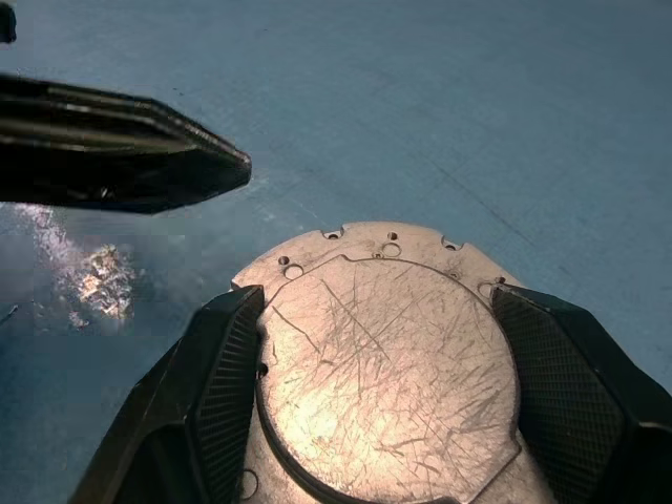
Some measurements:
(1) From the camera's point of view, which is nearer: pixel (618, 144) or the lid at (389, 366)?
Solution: Pretty sure it's the lid at (389, 366).
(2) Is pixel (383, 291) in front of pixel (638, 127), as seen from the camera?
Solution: Yes
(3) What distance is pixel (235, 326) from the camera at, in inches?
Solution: 3.2 inches from the camera.
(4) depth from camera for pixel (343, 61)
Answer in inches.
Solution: Depth: 10.1 inches.
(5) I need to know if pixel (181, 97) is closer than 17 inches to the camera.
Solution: Yes
